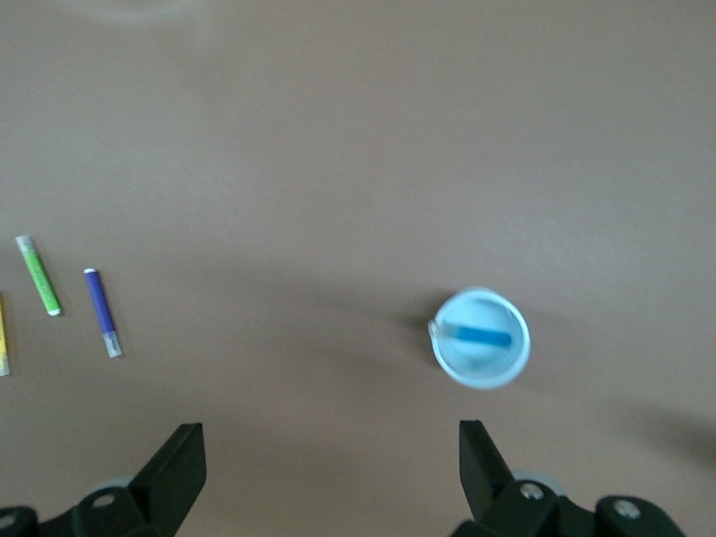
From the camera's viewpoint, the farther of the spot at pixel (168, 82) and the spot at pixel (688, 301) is the spot at pixel (168, 82).
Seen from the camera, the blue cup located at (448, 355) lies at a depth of four hundred seventy-four millimetres.
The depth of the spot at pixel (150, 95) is six hundred four millimetres.
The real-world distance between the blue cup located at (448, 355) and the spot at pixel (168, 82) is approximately five hundred twenty-two millimetres.
